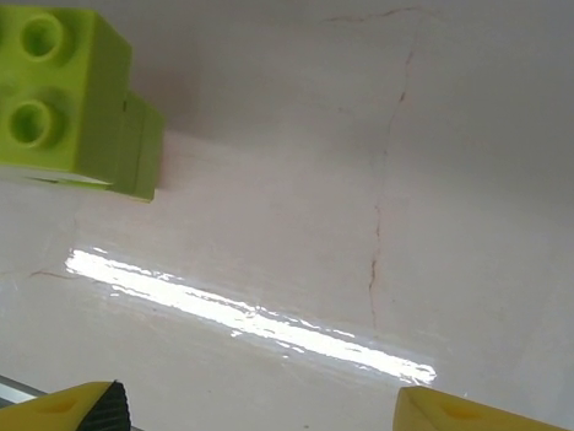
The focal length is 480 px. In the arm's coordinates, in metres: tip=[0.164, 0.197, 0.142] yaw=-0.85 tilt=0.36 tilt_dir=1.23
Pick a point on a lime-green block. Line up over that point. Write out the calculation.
Lime-green block: at (19, 86)
Where the gripper would land: (309, 265)
Gap right in the picture ≈ -0.061 m
Gap up in the picture ≈ 0.064 m
Picture right, in the arm's axes = (cos(yaw), sin(yaw)) = (cos(-0.85), sin(-0.85)) = (0.660, -0.751)
Picture up, in the arm's axes = (-sin(yaw), cos(yaw)) = (0.751, 0.660)
Move = gap right × picture right + gap up × picture up = -0.061 × (0.660, -0.751) + 0.064 × (0.751, 0.660) = (0.008, 0.088) m
Goal = tip + move = (0.164, 0.197) + (0.008, 0.088) = (0.172, 0.285) m
Distance to move = √(0.008² + 0.088²) = 0.088 m
Already lined up (within 0.02 m)? 0.088 ≥ 0.02, so no
